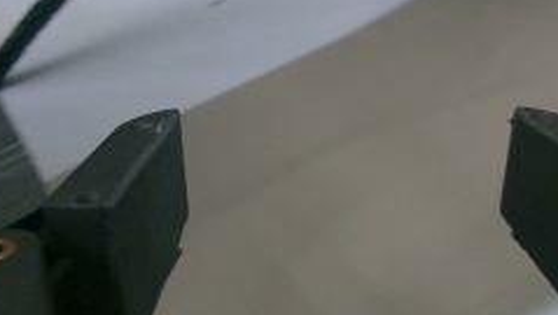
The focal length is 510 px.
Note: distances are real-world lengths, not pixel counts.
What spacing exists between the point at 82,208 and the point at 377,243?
0.142m

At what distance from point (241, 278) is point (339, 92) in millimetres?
110

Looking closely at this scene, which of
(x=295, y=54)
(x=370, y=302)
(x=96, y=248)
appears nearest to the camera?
(x=96, y=248)

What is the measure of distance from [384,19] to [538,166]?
0.715 ft

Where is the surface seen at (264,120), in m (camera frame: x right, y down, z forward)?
(-0.006, -0.018, 0.248)

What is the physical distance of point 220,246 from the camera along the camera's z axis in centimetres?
20.6

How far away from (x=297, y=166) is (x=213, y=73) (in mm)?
82

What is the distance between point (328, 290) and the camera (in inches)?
7.31

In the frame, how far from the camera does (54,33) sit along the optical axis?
0.315m

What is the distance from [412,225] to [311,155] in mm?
57

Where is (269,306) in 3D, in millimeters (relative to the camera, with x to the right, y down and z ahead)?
(-3, 54, 186)

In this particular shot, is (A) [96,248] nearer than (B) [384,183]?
Yes

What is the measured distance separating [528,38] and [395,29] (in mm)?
72

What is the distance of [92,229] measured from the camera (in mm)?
73

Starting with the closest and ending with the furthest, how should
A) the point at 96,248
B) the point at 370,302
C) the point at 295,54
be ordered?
1. the point at 96,248
2. the point at 370,302
3. the point at 295,54

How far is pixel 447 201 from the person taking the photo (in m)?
0.204

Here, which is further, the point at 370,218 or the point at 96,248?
the point at 370,218

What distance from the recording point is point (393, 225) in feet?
0.657

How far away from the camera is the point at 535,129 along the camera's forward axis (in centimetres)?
9.2

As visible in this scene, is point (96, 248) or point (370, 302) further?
point (370, 302)

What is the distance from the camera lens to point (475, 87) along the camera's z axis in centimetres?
24.7

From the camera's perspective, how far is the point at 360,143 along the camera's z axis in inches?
9.12

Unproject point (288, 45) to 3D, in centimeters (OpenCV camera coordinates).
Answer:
(0.6, -6.3, 28.5)
